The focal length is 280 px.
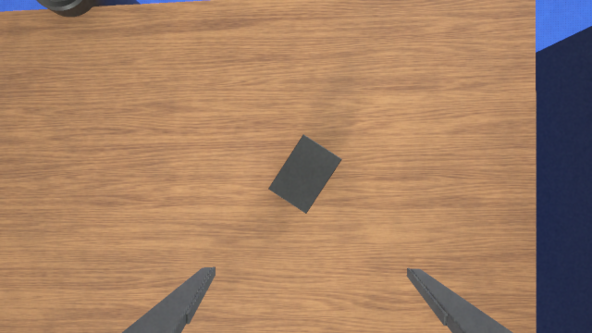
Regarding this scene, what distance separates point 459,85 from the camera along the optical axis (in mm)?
361

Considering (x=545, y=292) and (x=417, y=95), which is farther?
(x=545, y=292)

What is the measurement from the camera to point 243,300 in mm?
384

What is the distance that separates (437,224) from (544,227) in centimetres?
43.3

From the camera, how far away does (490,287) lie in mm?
365

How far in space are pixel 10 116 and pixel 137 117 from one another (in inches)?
7.30

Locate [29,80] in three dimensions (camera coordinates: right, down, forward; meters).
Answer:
(-0.375, -0.121, 0.393)

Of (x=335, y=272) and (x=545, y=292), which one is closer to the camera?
(x=335, y=272)

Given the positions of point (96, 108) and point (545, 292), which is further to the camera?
point (545, 292)

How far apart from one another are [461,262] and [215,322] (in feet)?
1.113

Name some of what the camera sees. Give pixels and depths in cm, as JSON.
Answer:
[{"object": "box", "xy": [304, 174], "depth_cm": 29.7}]

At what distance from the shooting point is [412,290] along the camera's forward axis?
1.215ft

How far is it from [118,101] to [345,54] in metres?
0.315

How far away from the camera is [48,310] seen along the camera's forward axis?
40.0cm

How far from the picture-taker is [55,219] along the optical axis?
396 mm

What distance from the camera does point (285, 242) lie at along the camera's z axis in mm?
378

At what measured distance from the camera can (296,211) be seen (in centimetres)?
37.6

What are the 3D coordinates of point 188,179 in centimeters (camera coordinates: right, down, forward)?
(-14.8, 1.8, 38.4)
